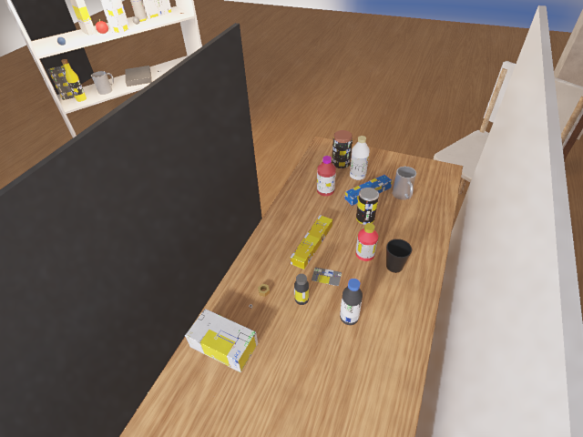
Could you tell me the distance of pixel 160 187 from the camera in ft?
4.429

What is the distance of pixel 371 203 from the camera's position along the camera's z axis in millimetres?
1287

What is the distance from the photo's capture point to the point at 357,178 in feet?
5.042

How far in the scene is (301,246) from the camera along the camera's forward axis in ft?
4.120

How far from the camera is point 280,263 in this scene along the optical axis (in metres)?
1.252

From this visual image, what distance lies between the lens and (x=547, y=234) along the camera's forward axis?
0.551m

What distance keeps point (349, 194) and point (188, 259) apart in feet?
2.422

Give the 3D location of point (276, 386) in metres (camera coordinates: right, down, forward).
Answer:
(-0.038, 0.423, 0.975)

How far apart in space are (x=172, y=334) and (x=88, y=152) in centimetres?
95.2

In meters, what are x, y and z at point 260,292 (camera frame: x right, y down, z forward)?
(-0.091, 0.221, 1.155)

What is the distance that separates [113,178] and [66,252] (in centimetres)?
24.4

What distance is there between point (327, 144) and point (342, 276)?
0.719 metres

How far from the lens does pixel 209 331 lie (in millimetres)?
1015

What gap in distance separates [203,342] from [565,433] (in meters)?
0.801

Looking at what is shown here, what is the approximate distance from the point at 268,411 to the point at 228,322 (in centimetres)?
23.9

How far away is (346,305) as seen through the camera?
102.8 cm

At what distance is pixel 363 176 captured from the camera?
153.1 centimetres

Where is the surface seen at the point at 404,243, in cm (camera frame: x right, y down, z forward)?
(34.4, 7.7, 119.4)
